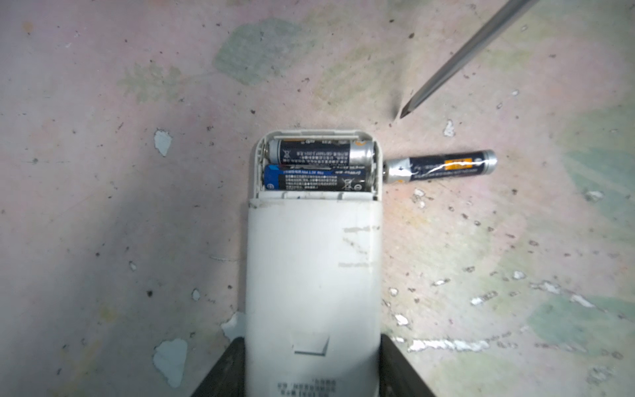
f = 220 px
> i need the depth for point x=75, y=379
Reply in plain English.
Point x=75, y=379 sits 11.2cm from the camera.
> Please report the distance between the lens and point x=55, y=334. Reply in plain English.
Along the camera's viewing axis, point x=55, y=334 is 11.4cm out.
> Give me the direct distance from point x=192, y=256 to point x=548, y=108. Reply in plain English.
Straight-line distance, point x=192, y=256 to point x=548, y=108: 17.2cm.
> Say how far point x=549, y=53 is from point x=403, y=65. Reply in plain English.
Measured point to point, point x=549, y=53 and point x=403, y=65 are 6.1cm apart.
